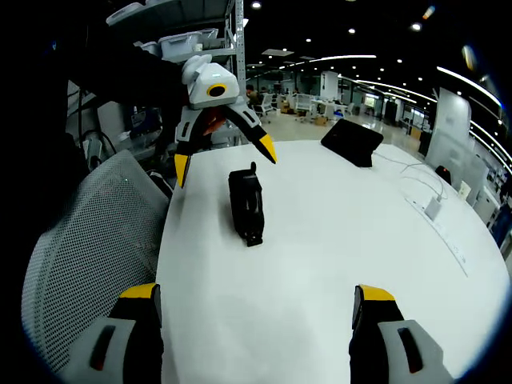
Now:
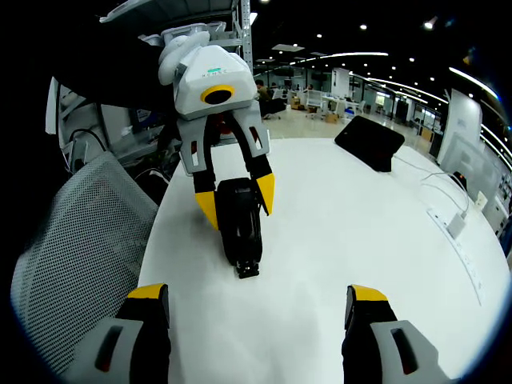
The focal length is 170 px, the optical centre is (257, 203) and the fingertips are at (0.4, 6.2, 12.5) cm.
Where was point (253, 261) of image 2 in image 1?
[258, 232]
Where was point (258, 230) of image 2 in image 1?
[261, 207]
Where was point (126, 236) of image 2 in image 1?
[142, 226]
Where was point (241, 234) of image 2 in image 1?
[249, 207]
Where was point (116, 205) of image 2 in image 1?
[132, 199]
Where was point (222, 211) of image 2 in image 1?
[235, 193]
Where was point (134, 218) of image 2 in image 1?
[148, 211]
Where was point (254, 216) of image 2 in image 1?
[258, 195]
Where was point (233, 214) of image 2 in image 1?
[242, 193]
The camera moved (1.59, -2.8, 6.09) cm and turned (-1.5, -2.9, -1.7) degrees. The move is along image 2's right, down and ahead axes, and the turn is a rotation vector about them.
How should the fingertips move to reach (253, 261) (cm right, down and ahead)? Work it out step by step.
In image 1: (258, 232)
Lens distortion: too large to triangulate
Depth ≈ 18.8 cm
Right of the camera ≈ -0.4 cm
Down from the camera ≈ 6.8 cm
From the fingertips = (right, down, depth) - fingertips = (-0.4, 6.8, 18.8) - (0.4, 6.2, 12.5) = (-0.8, 0.6, 6.3) cm
Would the fingertips close on that exact spot? no
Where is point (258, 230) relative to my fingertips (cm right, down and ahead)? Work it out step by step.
In image 1: (261, 207)
Lens distortion: small
Without the rotation = (261, 207) rotated by (1.5, 2.9, 1.7) degrees = (270, 203)
Disparity in y = 203 - 230 = -27 px
Pixels from centre = 203 - 203 = 0 px
Depth = (focal length × move down - pixels from centre × move ahead) / disparity = (170 × (-2.8) - 0 × 6.09) / (-27) = (-476 - 0) / (-27) = -476 / (-27) = 17.6 cm
Right of the camera = (x - centre x) × depth / focal length = (258 - 257) × 17.6 / 170 = 0.1 cm
Down from the camera = (y - centre y) × depth / focal length = (230 - 203) × 17.6 / 170 = 2.8 cm
From the fingertips = (right, down, depth) - fingertips = (0.1, 2.8, 17.6) - (0.4, 6.2, 12.5) = (-0.3, -3.4, 5.1) cm
Would the fingertips close on that exact spot? no
